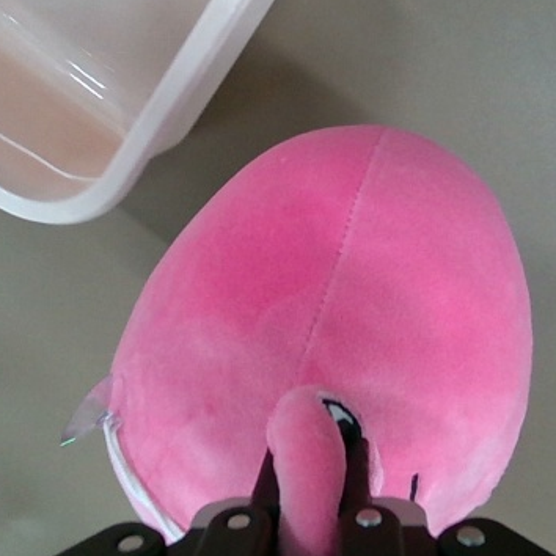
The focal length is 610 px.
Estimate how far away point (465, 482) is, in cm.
19.8
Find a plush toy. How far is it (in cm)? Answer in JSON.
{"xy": [349, 274], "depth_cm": 19.2}
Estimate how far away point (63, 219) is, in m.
0.329
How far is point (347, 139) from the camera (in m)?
0.224
